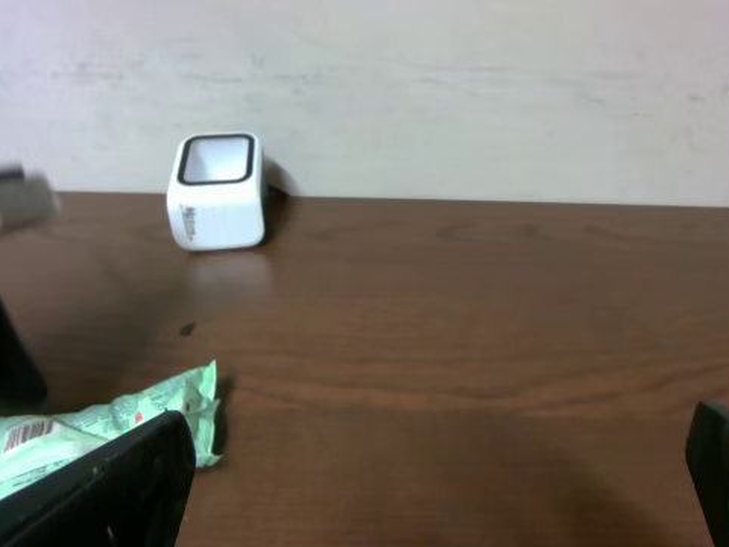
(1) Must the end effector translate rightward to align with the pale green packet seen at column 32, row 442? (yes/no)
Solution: No.
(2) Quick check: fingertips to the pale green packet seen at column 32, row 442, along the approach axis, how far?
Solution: That'd be 12.4 centimeters.
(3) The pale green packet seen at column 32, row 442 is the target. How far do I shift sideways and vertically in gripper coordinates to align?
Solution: Shift 21.2 centimeters to the left and 11.9 centimeters down.
